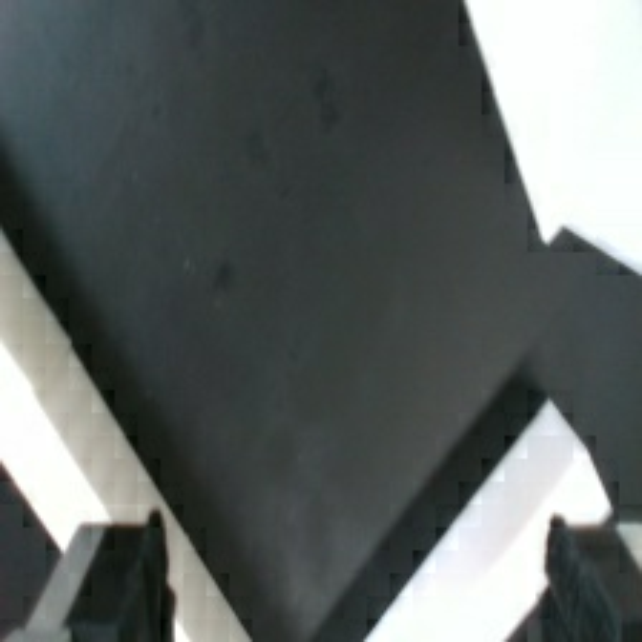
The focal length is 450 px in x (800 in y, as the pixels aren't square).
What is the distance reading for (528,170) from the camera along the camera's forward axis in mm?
189

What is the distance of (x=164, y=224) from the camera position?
0.19 m

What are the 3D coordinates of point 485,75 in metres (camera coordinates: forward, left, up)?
(0.186, -0.065, 0.055)

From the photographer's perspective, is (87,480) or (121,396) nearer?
(87,480)

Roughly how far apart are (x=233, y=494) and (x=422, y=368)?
9.3 centimetres

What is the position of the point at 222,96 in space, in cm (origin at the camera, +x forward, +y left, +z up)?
(18.2, 4.1, 5.0)

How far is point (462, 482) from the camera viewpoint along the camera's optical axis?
21.6cm

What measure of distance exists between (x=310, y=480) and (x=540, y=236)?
119 millimetres

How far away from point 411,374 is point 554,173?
2.90 inches

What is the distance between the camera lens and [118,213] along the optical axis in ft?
0.61

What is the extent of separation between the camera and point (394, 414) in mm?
208

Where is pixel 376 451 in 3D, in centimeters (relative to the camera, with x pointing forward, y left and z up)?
(21.1, -2.4, -3.6)

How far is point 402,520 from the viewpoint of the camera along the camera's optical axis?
21.7 centimetres

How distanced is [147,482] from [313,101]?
11.9cm

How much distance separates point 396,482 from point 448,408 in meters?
0.03

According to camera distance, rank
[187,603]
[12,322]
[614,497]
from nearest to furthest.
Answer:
[12,322] < [187,603] < [614,497]

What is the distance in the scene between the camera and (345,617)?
224 millimetres

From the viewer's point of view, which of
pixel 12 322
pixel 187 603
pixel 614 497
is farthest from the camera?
pixel 614 497

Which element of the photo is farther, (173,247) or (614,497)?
(614,497)

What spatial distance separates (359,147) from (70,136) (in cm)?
11.6

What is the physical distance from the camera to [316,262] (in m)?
0.20

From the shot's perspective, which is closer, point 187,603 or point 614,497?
point 187,603

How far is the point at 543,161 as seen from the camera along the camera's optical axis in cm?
17.7
